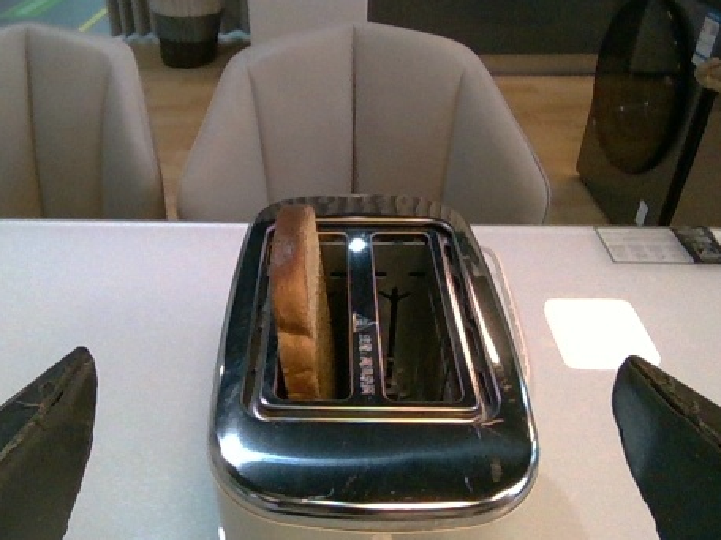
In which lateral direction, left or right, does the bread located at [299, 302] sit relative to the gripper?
Left.
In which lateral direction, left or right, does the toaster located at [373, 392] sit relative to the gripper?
Right.
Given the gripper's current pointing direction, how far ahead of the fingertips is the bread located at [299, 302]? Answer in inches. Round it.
7 inches.
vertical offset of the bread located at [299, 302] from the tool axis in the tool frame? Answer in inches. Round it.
5 inches down.
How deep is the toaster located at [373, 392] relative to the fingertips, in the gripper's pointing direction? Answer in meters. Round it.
0.15 meters.
